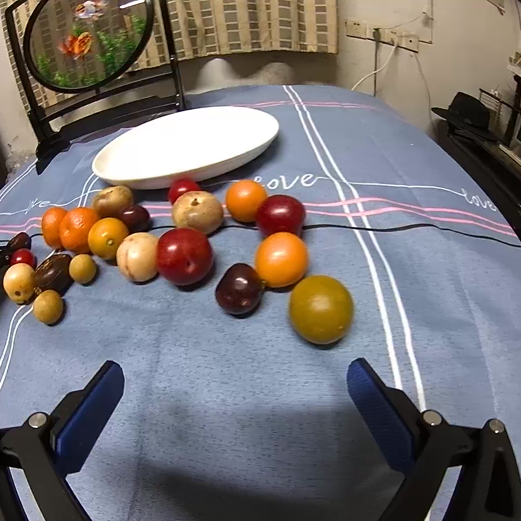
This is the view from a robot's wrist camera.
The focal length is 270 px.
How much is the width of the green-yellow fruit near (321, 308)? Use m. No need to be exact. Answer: Approx. 0.04 meters.
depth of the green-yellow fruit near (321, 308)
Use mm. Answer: Approx. 136 millimeters.
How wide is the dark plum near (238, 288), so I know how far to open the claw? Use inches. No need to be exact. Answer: Approx. 1 inch.
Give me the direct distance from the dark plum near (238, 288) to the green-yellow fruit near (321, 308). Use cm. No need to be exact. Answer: Approx. 5 centimeters.
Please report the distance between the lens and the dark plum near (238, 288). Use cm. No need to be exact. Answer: Approx. 16 centimeters.
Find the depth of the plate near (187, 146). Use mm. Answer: Approx. 347 millimeters.
